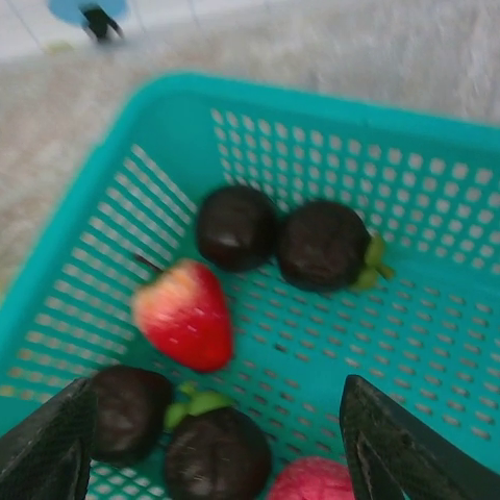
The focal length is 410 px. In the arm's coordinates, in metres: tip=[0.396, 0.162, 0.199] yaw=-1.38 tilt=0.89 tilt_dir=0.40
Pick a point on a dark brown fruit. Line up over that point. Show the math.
Dark brown fruit: pixel (238, 223)
Going straight down, the gripper lands at: (291, 416)
Offset right in the picture ≈ -0.020 m
Offset up in the picture ≈ 0.112 m
Picture right, in the arm's axes = (cos(yaw), sin(yaw)) = (cos(-1.38), sin(-1.38)) = (0.190, -0.982)
Picture up, in the arm's axes = (-sin(yaw), cos(yaw)) = (0.982, 0.190)
Move = offset right * picture right + offset up * picture up = -0.020 * (0.190, -0.982) + 0.112 * (0.982, 0.190) = (0.106, 0.041) m
Target = tip + move = (0.396, 0.162) + (0.106, 0.041) = (0.502, 0.203) m
Length of the move = sqrt(0.106^2 + 0.041^2) = 0.114 m
Already lined up (within 0.02 m)? 0.114 >= 0.02, so no
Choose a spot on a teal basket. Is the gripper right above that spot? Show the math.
Teal basket: pixel (443, 335)
Going straight down, the gripper lands at: (291, 416)
Offset right in the picture ≈ 0.096 m
Offset up in the picture ≈ 0.045 m
Picture right, in the arm's axes = (cos(yaw), sin(yaw)) = (cos(-1.38), sin(-1.38)) = (0.190, -0.982)
Picture up, in the arm's axes = (-sin(yaw), cos(yaw)) = (0.982, 0.190)
Move = offset right * picture right + offset up * picture up = 0.096 * (0.190, -0.982) + 0.045 * (0.982, 0.190) = (0.062, -0.086) m
Target = tip + move = (0.396, 0.162) + (0.062, -0.086) = (0.458, 0.076) m
Length of the move = sqrt(0.062^2 + (-0.086)^2) = 0.106 m
Lined up (within 0.02 m)? 0.106 >= 0.02, so no
